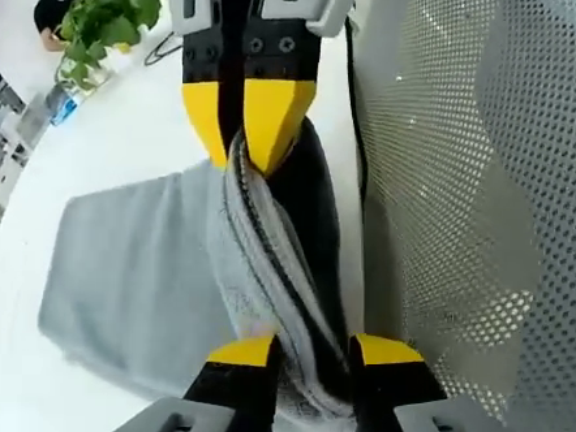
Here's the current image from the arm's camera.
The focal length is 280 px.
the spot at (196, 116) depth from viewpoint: 113 millimeters
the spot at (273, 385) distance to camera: 80 millimeters
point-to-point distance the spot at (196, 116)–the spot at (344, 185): 114 millimeters
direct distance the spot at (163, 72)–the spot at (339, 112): 401 millimeters
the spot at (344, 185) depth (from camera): 190 millimeters
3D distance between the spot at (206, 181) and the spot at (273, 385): 184 millimeters
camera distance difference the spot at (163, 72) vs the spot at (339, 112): 211 millimeters
